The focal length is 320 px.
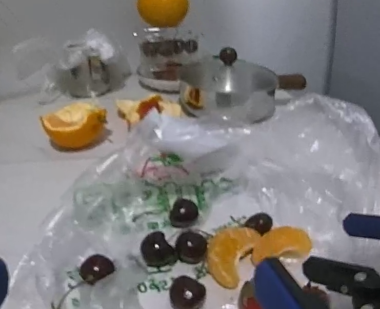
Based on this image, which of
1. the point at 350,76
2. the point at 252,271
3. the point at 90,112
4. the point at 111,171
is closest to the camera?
the point at 252,271

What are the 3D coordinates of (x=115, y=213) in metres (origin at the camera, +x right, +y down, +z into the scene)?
(-0.072, 0.058, 0.296)

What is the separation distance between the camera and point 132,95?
1.969 ft

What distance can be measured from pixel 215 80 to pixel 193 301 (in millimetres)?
326

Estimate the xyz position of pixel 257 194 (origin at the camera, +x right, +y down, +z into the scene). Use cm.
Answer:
(7.4, 4.1, 33.2)

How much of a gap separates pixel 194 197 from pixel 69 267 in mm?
149

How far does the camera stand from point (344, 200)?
292 millimetres

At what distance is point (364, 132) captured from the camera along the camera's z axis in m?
0.258

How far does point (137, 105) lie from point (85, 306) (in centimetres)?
34.9

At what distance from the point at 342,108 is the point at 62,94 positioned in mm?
523

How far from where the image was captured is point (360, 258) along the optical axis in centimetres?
25.9

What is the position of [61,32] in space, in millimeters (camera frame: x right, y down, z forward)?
(-263, -267, 595)

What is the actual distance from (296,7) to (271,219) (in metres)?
0.722

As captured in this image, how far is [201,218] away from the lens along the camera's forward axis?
31.0 centimetres

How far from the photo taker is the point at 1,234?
0.273 metres

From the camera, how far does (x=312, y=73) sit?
910 millimetres

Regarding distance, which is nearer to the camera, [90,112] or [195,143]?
[195,143]

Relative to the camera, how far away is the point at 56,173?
369 millimetres

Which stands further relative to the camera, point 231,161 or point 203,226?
point 231,161

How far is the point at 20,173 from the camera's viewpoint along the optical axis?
1.211 ft

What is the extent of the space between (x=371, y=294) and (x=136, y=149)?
220 mm

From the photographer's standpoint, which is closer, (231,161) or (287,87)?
(231,161)

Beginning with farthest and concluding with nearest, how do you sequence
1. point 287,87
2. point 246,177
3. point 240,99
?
1. point 287,87
2. point 240,99
3. point 246,177
